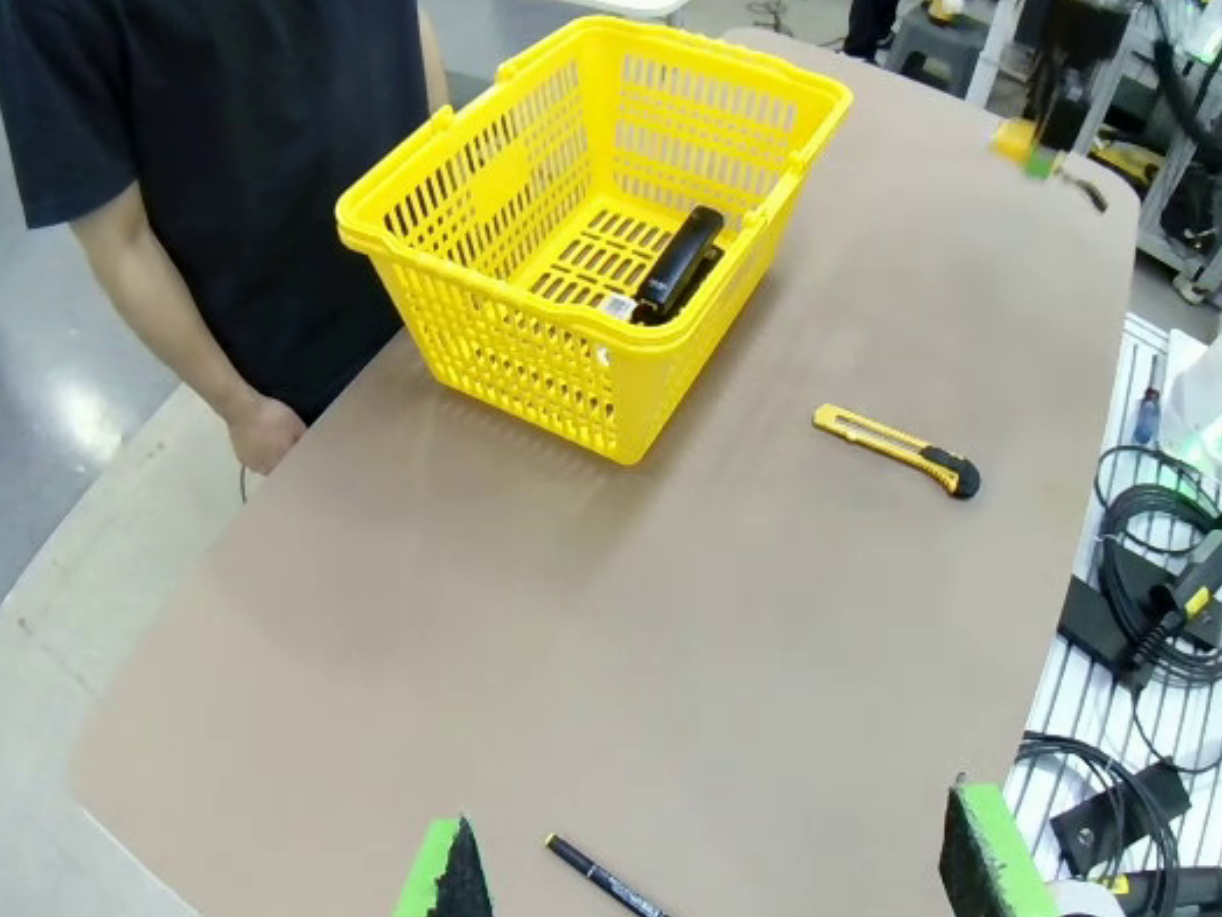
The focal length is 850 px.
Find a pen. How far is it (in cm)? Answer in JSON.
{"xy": [644, 908], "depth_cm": 48.5}
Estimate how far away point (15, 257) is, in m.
1.996
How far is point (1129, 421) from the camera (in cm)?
89.6
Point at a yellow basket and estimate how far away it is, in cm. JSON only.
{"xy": [530, 204], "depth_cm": 68.5}
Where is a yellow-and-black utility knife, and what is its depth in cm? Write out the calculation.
Location: (933, 460)
Edges: (821, 406), (979, 487)
Span in the image = sqrt((979 - 821)^2 + (487 - 406)^2) = 178 px
Actual span ≈ 14.4 cm
Depth = focal length * actual span / span in the image = 850 * 14.4 / 178 = 68.8 cm
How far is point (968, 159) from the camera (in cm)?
88.1
